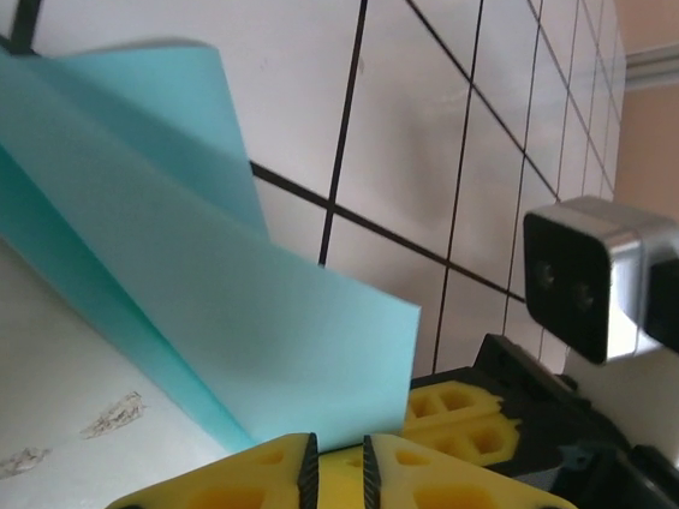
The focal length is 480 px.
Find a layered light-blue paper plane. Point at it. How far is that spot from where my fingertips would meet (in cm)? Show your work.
Where the fingertips would meet: pixel (341, 455), depth ≈ 9.4 cm
Layered light-blue paper plane: pixel (255, 369), depth ≈ 11.7 cm
Ahead = object depth - fingertip depth = 11.7 - 9.4 = 2.3 cm
Right of the fingertips ≈ -2.1 cm
Down from the fingertips ≈ -1.3 cm
Straight-line distance = √(ahead² + right² + down²) = √(2.3² + (-2.1)² + (-1.3)²) = 3.4 cm
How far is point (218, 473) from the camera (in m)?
0.07
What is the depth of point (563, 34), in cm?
39.6
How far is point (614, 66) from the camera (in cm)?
60.2
